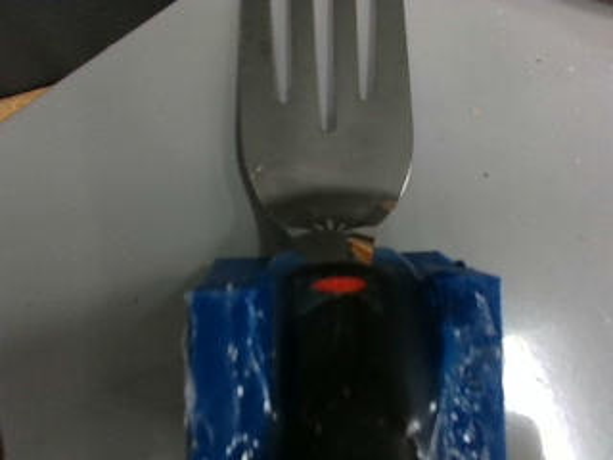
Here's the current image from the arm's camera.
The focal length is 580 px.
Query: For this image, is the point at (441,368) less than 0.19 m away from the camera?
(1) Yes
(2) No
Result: (1) Yes
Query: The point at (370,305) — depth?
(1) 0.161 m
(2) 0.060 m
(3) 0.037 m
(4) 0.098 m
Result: (4) 0.098 m
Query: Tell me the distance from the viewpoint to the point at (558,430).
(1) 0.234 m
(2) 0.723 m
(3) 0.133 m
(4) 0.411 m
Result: (3) 0.133 m
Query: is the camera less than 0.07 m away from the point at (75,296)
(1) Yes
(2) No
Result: (2) No
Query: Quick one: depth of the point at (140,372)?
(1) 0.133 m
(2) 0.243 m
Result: (1) 0.133 m
